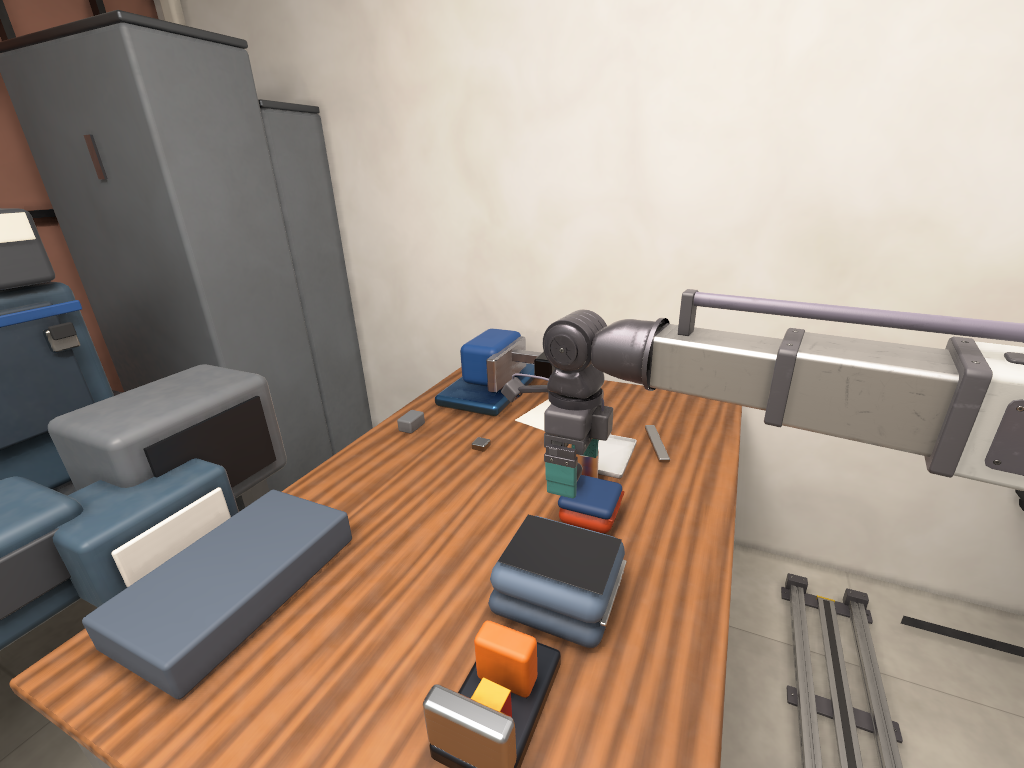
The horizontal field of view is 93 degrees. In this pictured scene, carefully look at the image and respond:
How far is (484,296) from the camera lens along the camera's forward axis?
225.8cm

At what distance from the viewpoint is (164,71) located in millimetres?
1651

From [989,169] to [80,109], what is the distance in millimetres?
2976

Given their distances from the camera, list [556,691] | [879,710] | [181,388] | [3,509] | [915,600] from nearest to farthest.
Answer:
[556,691], [3,509], [181,388], [879,710], [915,600]

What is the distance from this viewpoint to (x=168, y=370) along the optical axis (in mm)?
2167

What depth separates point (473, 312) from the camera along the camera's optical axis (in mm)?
2316

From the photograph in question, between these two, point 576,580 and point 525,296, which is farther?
point 525,296

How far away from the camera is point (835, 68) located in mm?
1459

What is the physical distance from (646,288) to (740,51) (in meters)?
0.802

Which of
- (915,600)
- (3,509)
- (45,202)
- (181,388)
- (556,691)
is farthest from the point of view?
(45,202)

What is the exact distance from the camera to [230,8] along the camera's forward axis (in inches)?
88.22

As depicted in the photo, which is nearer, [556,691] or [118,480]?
[556,691]

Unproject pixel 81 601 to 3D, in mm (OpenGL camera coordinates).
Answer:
(-1788, -903, -2022)

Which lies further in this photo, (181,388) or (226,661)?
(181,388)

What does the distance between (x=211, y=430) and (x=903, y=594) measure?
253.1cm

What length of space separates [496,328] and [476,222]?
1.582 ft

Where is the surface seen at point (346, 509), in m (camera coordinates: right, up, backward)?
(-0.457, -0.346, -1.343)

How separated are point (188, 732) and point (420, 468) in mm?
814

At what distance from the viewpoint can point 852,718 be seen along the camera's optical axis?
58.15 inches

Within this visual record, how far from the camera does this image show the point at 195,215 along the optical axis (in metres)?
1.810

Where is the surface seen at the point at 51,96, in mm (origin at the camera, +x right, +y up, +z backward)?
(-1697, 1059, -1794)

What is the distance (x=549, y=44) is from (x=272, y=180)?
1.254 m

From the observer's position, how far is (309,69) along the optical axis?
2.191 metres
